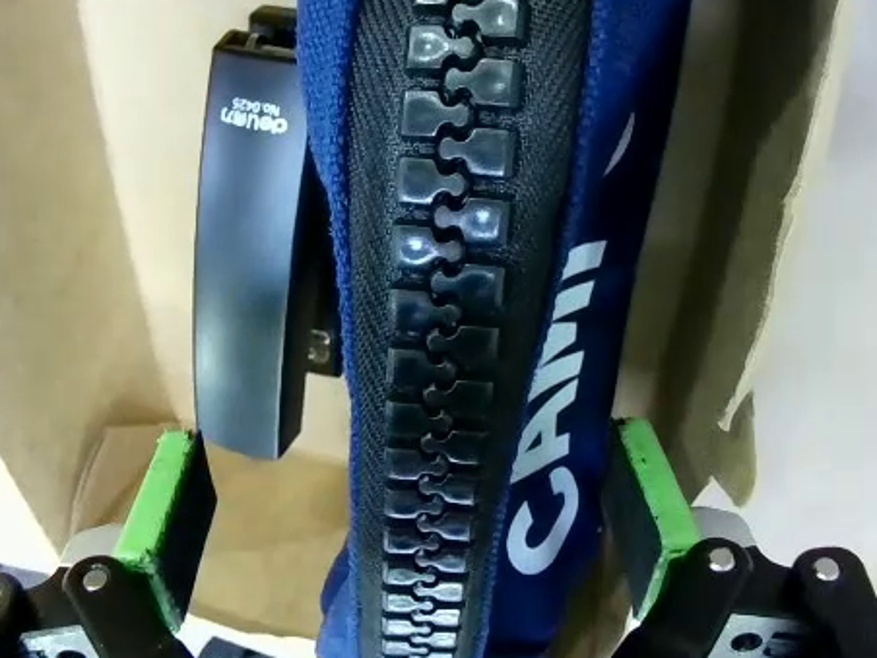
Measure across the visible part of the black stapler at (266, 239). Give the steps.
True size ~ 12.2 cm
Endpoints: (266, 6), (266, 459)
Size in the image = 459 - 6 = 453 px
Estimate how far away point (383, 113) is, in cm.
8.1
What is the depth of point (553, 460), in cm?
12.6
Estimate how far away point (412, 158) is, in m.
0.08
